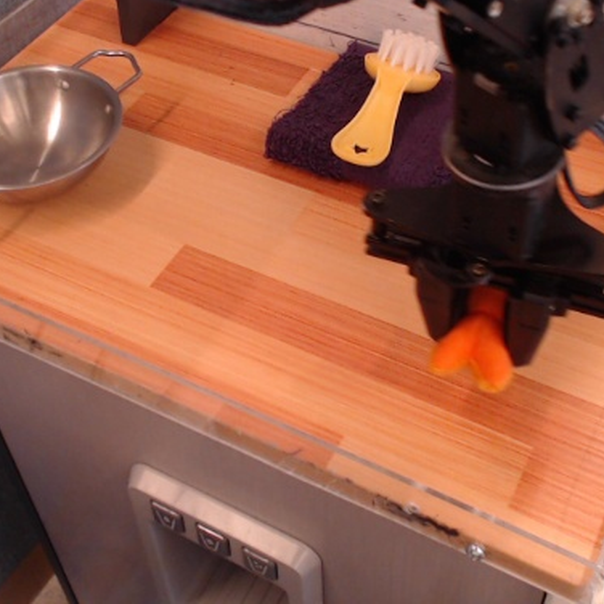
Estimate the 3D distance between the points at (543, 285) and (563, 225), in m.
0.023
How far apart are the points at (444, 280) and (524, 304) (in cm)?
3.1
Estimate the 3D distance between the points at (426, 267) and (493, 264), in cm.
2.9
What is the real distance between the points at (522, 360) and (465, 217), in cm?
8.0
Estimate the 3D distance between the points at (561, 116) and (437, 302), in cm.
11.4
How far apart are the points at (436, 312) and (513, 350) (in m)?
0.034
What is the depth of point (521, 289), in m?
0.358
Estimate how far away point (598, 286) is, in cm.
35.6
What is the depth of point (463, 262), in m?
0.368
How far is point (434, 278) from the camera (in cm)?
36.6
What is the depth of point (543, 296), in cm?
35.2
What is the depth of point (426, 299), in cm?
37.9
